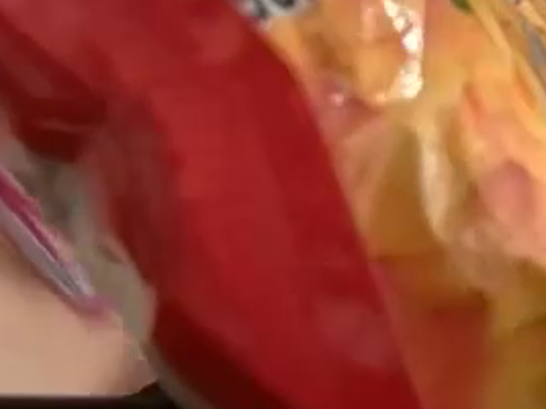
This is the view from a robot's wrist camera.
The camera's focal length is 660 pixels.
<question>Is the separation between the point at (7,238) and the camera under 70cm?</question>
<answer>Yes</answer>
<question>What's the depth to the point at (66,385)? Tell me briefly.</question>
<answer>Roughly 37.3cm.</answer>
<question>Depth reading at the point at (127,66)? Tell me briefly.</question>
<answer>6.0cm or so.</answer>
